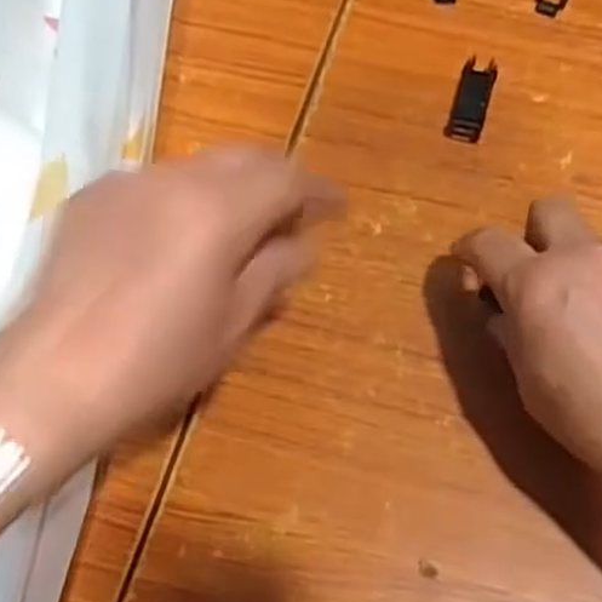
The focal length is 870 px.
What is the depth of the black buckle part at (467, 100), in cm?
46.7
